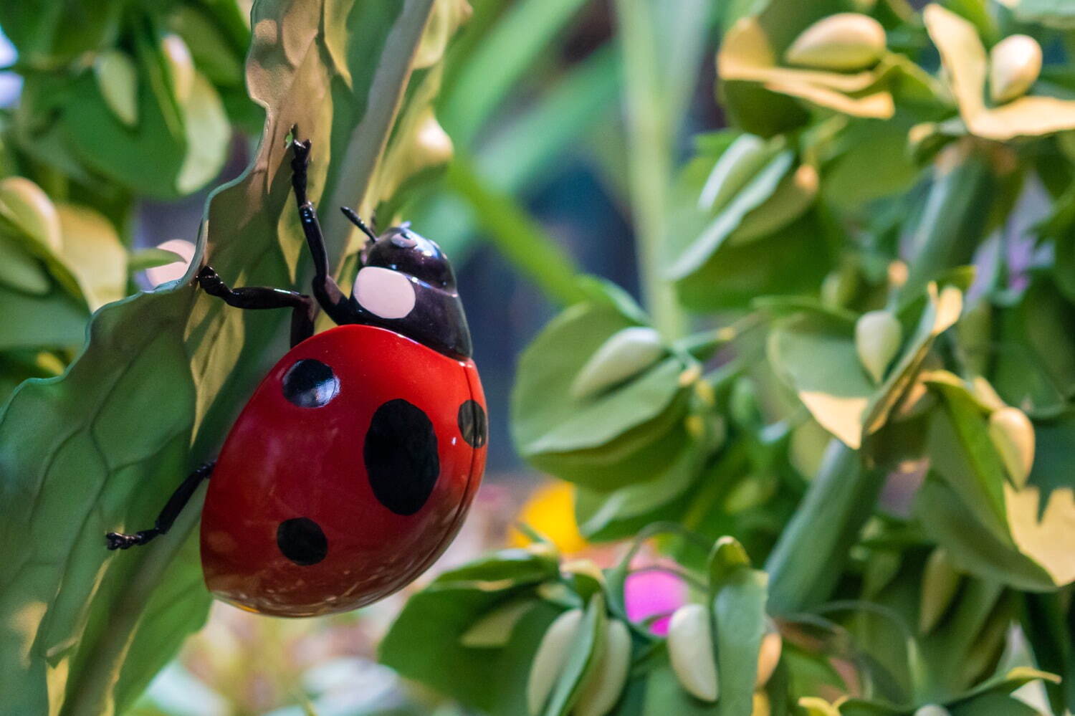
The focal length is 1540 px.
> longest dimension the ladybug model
28.0 centimeters
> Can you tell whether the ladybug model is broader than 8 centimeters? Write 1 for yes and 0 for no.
1
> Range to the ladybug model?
106.4 centimeters
